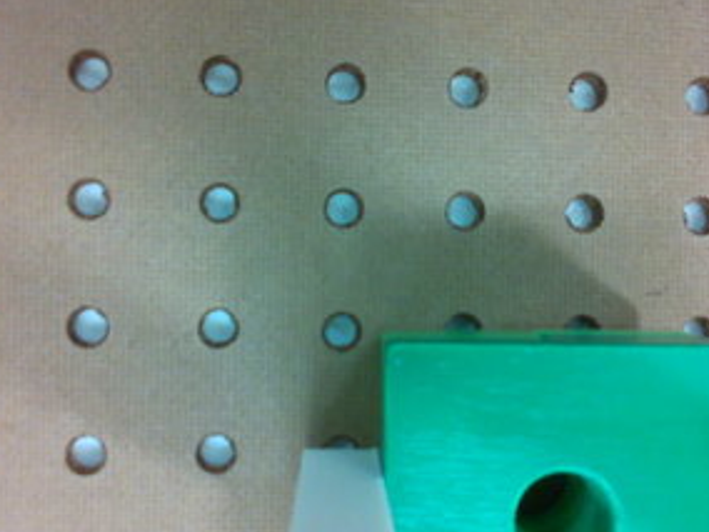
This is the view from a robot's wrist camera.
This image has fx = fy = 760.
**7.4cm — is pixel <635, 475> closer than that to the camera? Yes or no?**
no

**Estimate how far from the lens pixel <235, 23> is. Measure in cm. Digits only.**
15.0

**Checking: how far is pixel <156, 186> from my camera right now in cm? Digits only.**
14.9

